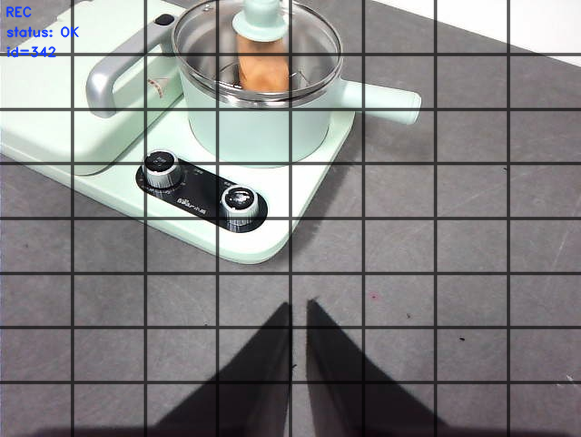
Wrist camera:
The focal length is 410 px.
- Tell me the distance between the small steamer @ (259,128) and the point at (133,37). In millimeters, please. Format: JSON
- {"result_mm": 157}
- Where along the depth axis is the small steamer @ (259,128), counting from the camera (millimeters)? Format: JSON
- {"result_mm": 371}
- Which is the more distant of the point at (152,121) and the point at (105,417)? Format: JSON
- {"result": "point at (152,121)"}
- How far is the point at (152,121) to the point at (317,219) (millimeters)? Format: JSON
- {"result_mm": 203}
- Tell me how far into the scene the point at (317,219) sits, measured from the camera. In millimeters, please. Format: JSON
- {"result_mm": 454}
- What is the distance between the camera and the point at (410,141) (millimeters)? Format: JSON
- {"result_mm": 535}
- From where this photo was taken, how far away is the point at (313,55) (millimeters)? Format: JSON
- {"result_mm": 416}
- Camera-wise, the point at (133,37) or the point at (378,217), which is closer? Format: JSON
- {"result": "point at (133,37)"}
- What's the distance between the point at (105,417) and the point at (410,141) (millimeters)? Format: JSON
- {"result_mm": 447}
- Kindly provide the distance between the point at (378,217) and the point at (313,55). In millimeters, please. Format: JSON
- {"result_mm": 186}
